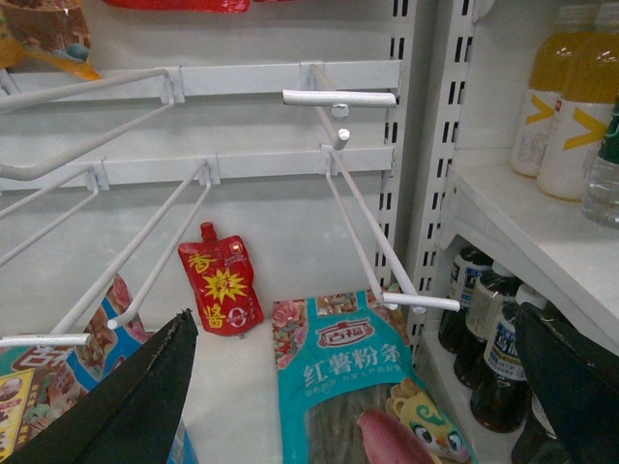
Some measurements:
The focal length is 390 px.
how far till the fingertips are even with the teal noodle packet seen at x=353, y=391 ~8.6 inches
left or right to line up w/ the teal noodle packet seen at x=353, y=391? right
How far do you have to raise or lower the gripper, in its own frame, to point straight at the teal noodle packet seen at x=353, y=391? down 11.7 inches
